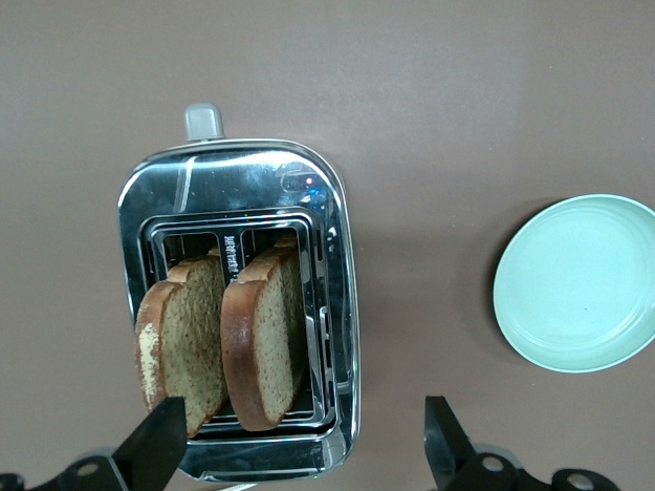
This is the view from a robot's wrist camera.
From where the picture was taken, the spot at pixel (379, 367) is about 476 mm away.
In this photo, of the spot at pixel (138, 336) and the spot at pixel (465, 340), the one closer to the camera is the spot at pixel (138, 336).
The estimated depth of the spot at pixel (273, 332) from the camera is 259 mm.
From the spot at pixel (55, 20) to the spot at pixel (379, 367) it is 501 mm.
